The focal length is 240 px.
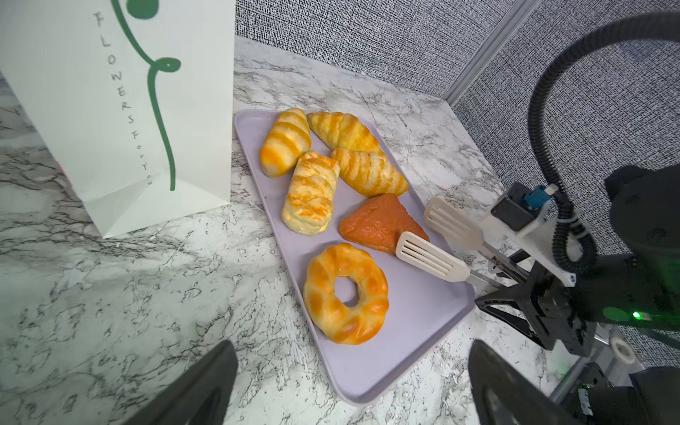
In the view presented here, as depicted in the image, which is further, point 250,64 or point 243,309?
point 250,64

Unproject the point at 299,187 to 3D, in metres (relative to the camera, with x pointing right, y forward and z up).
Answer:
(-0.060, 0.281, 0.033)

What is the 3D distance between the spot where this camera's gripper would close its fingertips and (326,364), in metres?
0.160

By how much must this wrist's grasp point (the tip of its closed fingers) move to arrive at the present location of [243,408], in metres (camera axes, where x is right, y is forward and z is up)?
(-0.088, 0.103, -0.097)

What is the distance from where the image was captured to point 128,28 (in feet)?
0.415

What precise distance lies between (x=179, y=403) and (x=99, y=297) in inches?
7.93

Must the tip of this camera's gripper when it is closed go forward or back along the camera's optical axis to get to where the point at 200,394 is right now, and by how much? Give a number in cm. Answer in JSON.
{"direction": "back", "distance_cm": 2.2}

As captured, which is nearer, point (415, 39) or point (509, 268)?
point (509, 268)

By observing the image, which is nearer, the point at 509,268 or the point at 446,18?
the point at 509,268

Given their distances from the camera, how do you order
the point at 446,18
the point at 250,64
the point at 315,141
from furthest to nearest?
the point at 446,18, the point at 250,64, the point at 315,141

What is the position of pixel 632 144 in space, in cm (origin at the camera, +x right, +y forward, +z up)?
(61.0, 51.4, 15.0)

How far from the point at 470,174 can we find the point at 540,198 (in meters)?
0.427

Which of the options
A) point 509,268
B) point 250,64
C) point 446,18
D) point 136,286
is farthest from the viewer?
point 446,18

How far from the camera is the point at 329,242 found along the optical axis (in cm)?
31.2

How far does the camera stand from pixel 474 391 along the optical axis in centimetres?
8.9

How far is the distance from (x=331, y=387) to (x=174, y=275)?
0.591ft

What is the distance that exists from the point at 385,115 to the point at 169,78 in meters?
0.468

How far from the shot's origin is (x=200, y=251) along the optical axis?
0.789 ft

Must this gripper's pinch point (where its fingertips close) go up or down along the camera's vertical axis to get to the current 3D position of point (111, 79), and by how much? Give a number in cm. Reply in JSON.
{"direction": "up", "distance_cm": 12.6}

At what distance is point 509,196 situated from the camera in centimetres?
22.2

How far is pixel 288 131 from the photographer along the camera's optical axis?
32.6 cm

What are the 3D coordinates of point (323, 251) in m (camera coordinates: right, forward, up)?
(-0.031, 0.277, -0.037)

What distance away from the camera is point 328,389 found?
0.761 ft

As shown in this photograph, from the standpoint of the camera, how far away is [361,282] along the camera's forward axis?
0.283 metres

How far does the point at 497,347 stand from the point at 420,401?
0.168 meters

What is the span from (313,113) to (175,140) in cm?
24.8

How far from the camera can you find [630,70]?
507mm
